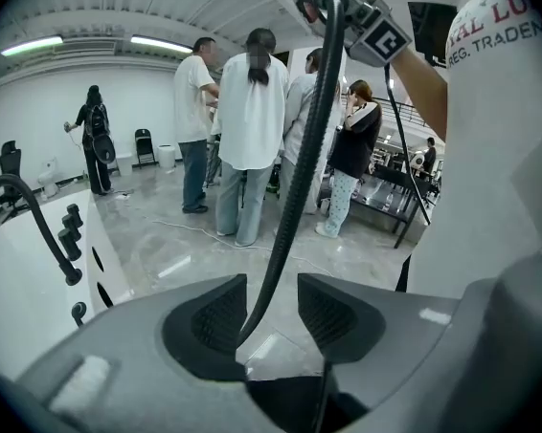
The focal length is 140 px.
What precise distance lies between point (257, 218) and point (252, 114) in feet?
2.366

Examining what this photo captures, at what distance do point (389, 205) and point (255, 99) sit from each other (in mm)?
1799

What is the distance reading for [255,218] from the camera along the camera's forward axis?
1.096 meters

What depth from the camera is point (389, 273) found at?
1.116 m

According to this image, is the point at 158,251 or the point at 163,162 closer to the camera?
the point at 158,251

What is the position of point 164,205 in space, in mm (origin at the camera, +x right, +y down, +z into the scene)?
(-1306, -123, 1521)

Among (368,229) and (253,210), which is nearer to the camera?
(253,210)

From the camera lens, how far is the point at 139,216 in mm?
1237

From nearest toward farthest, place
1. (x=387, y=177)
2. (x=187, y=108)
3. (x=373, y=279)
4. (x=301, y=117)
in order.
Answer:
1. (x=301, y=117)
2. (x=187, y=108)
3. (x=373, y=279)
4. (x=387, y=177)

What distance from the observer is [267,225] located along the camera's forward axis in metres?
1.551

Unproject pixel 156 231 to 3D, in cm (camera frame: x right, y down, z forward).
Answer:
(-105.0, 15.8, 112.2)

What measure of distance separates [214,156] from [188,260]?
1.792m

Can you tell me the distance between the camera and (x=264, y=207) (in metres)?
1.874

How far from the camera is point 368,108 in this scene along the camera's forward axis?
84.0cm

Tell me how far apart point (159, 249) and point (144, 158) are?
312.0 centimetres

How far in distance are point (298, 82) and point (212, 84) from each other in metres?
0.678

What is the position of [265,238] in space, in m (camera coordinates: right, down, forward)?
(-0.049, 0.208, 1.353)

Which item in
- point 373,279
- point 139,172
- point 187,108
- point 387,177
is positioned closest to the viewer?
point 187,108

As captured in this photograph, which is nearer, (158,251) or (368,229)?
(158,251)

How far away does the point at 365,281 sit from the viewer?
1.039 metres

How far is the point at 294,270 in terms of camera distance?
107.4 cm

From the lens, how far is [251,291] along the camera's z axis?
0.879 m

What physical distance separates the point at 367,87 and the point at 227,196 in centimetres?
149.0
